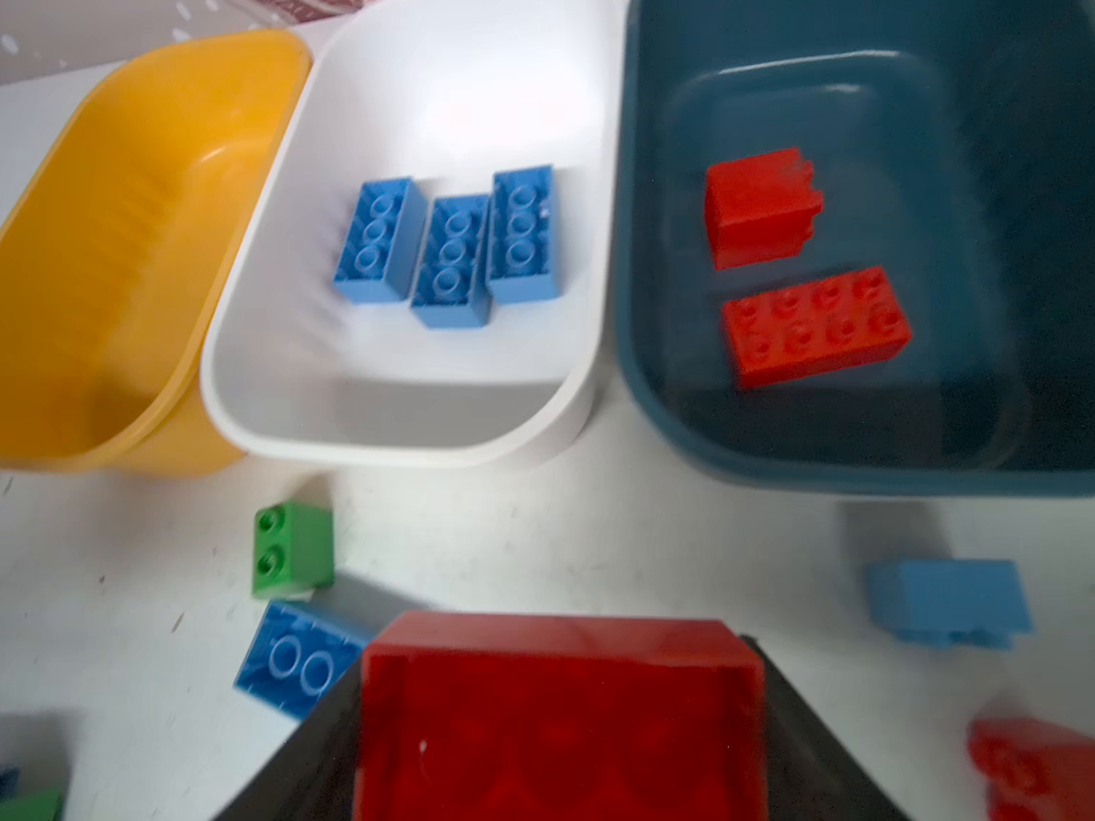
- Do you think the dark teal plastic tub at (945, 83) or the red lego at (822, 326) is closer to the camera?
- The red lego
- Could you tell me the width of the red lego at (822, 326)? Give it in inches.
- Roughly 1.4 inches
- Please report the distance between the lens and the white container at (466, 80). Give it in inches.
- Roughly 11.4 inches
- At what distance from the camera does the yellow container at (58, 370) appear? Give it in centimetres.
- Roughly 27.5 centimetres
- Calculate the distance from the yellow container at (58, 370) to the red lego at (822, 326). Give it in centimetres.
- Roughly 40.2 centimetres
